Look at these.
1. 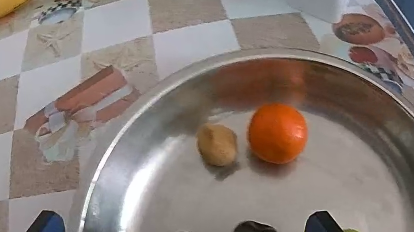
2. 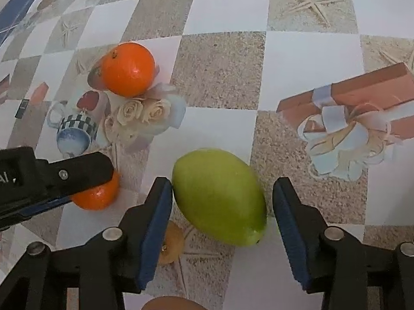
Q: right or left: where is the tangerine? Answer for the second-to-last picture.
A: right
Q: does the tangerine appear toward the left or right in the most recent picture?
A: left
